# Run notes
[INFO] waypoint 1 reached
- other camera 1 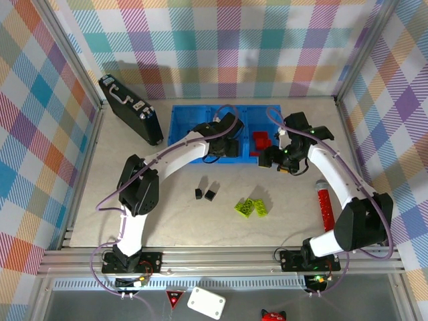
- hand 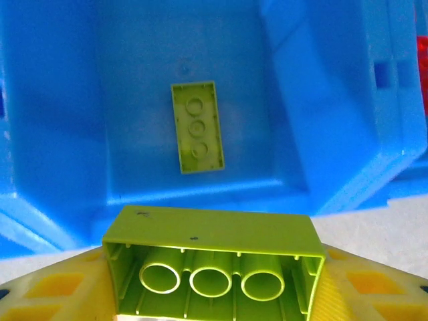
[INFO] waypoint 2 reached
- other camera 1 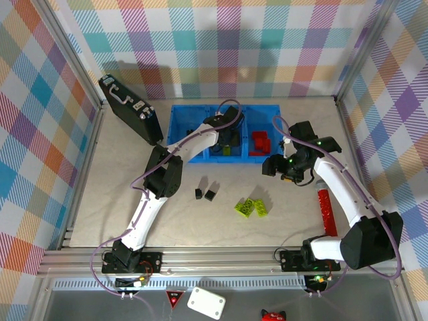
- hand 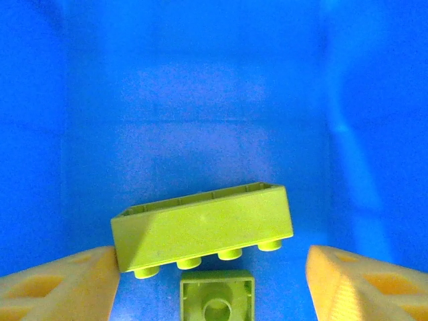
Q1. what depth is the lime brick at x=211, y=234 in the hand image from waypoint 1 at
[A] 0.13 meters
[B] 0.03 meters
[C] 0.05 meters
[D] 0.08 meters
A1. [D] 0.08 meters

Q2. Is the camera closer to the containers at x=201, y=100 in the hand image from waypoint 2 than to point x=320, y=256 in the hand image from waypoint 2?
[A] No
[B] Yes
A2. [A] No

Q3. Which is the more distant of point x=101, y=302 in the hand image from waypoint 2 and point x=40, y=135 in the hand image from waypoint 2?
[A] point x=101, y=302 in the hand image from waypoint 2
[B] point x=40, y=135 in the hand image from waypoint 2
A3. [B] point x=40, y=135 in the hand image from waypoint 2

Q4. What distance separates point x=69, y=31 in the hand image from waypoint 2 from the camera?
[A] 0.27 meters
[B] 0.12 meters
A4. [B] 0.12 meters

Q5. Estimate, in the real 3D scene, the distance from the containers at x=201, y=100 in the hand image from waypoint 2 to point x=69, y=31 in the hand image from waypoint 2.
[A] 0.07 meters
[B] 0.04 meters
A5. [A] 0.07 meters

